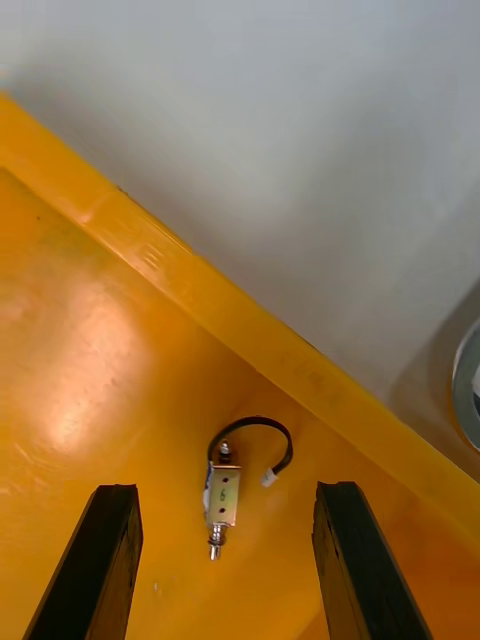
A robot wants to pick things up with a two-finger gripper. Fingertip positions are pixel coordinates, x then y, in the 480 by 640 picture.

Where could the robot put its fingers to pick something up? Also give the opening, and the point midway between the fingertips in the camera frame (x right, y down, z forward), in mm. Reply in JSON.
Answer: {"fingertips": [[180, 501], [256, 501]], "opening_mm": 37, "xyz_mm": [-6, 93, 191]}

